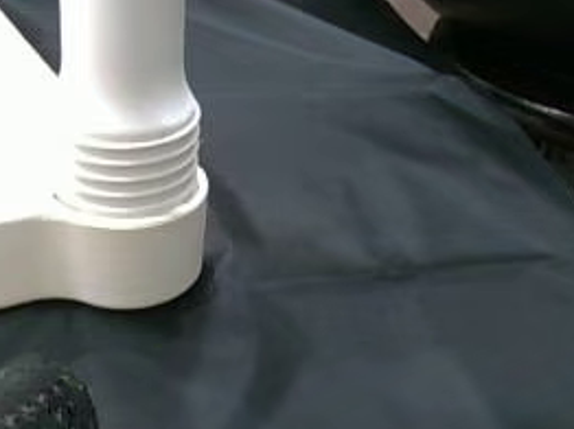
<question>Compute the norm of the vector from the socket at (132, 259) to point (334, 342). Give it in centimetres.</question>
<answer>7.6</answer>
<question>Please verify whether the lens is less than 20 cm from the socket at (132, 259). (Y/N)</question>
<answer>N.</answer>
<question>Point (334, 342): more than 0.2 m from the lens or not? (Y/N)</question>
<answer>Y.</answer>
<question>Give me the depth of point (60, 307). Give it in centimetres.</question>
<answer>31.4</answer>
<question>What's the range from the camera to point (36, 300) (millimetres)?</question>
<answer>315</answer>
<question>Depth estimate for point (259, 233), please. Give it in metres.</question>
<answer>0.366</answer>
